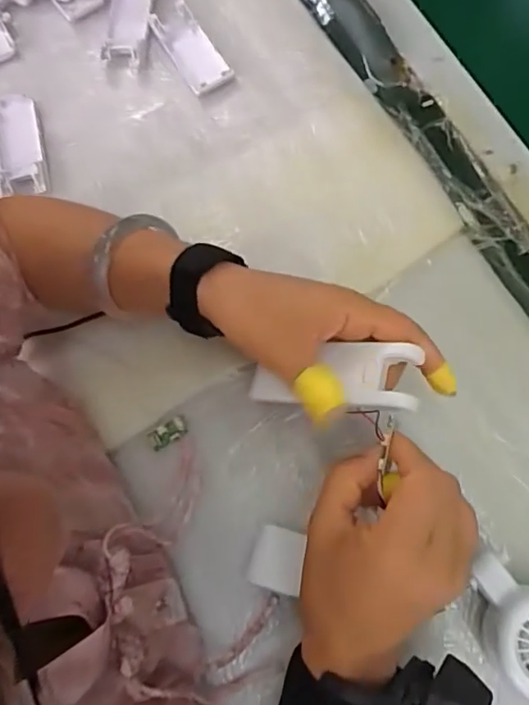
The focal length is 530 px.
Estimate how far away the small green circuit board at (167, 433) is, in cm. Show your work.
Opposite edges: (149, 442), (186, 423)
Actual size: about 3.1 cm
Size in pixels = sqrt((186 - 149)^2 + (442 - 423)^2) = 42 px
Distance = focal length * actual size / size in pixels = 530 * 3.1 / 42 = 39.1 cm
